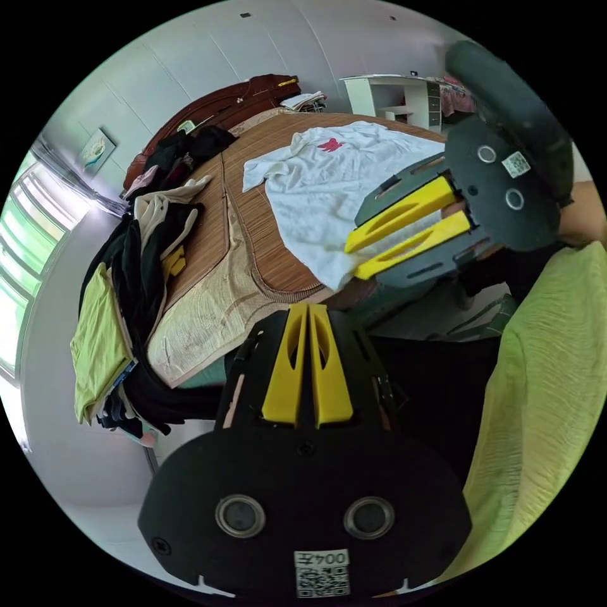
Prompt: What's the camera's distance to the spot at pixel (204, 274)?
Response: About 32 centimetres

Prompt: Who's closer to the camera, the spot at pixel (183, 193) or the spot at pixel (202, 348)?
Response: The spot at pixel (202, 348)

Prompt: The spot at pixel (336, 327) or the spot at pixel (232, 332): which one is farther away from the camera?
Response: The spot at pixel (232, 332)

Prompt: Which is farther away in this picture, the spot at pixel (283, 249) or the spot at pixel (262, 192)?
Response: The spot at pixel (262, 192)

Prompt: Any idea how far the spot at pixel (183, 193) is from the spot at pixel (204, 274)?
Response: About 57 centimetres

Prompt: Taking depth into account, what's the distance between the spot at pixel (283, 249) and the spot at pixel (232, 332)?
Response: About 14 centimetres

